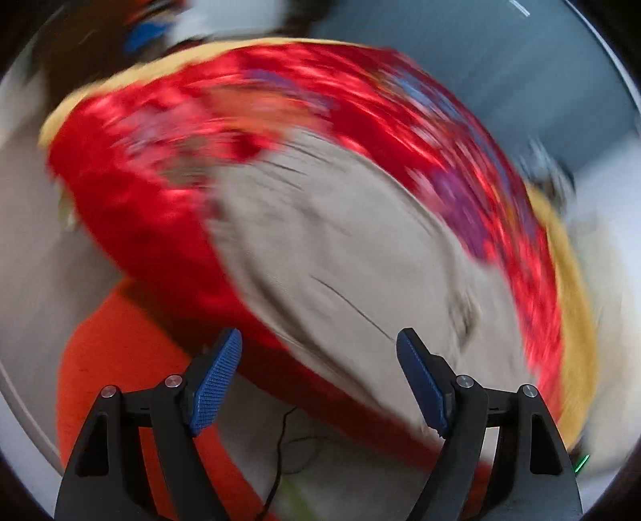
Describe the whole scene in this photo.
A shiny red cloth with multicoloured patches and a yellow edge fills much of the view, with a crumpled beige fabric item lying on it. An orange-red piece of material and a thin dark cord are visible below it. Two black gripper fingers with blue ridged pads reach in from the bottom, and the picture is somewhat blurred.
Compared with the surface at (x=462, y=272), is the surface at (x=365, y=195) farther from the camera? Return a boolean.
false
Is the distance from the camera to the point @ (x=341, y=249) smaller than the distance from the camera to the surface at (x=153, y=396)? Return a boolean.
false
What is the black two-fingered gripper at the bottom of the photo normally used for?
It is used for grasping and holding objects.
